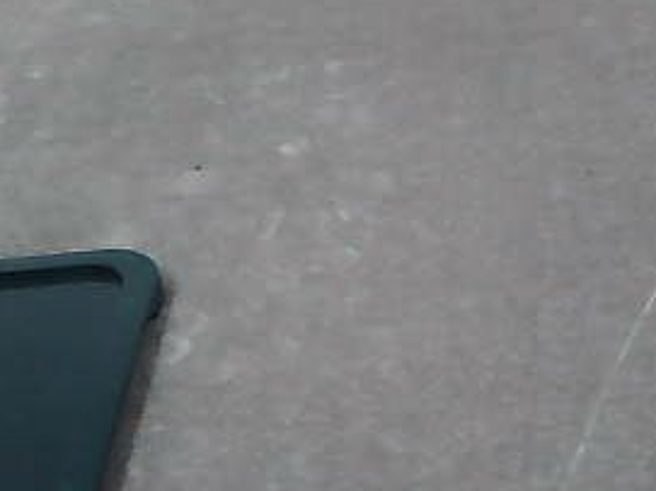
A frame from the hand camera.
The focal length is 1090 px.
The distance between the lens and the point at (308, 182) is 43 centimeters.
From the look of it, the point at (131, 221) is 42 centimeters from the camera.
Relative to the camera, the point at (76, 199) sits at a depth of 44 centimeters.
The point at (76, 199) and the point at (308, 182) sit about 9 centimeters from each other.
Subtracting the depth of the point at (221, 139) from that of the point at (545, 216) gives -8 centimeters.
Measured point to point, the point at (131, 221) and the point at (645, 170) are 20 centimeters apart.
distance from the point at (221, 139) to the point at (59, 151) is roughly 7 centimeters
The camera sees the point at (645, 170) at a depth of 41 centimeters.
